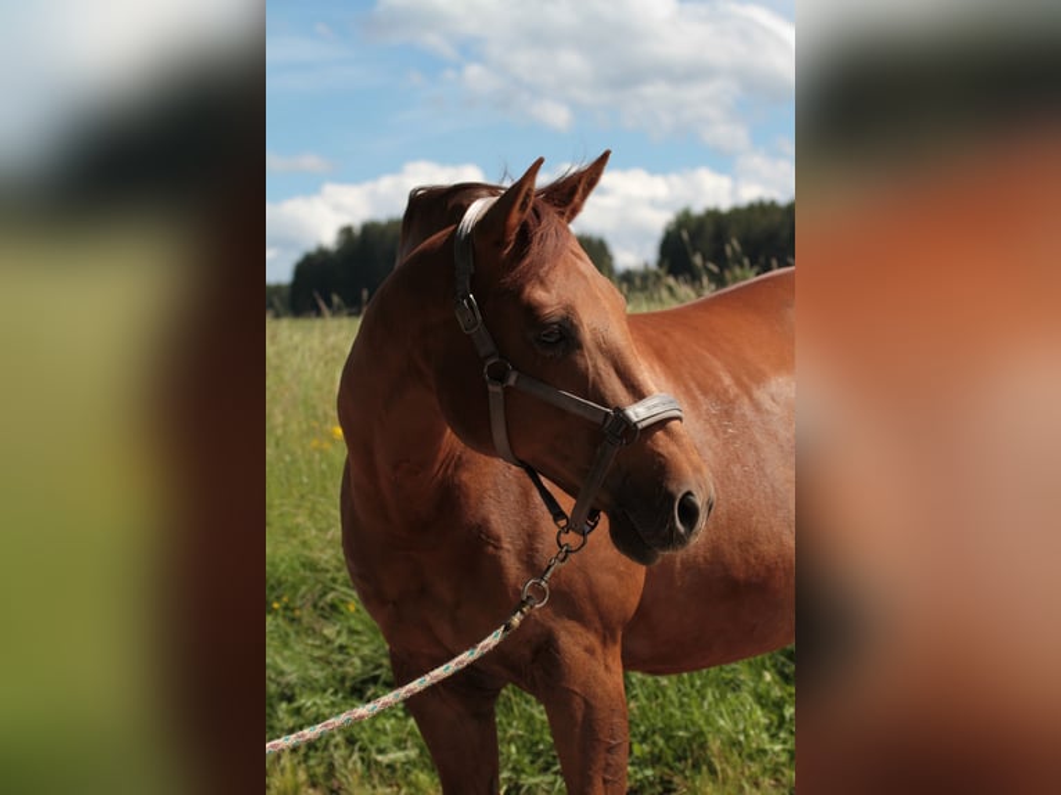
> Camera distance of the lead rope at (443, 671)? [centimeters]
192.4 cm
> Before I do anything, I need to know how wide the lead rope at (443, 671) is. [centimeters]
1.9 cm
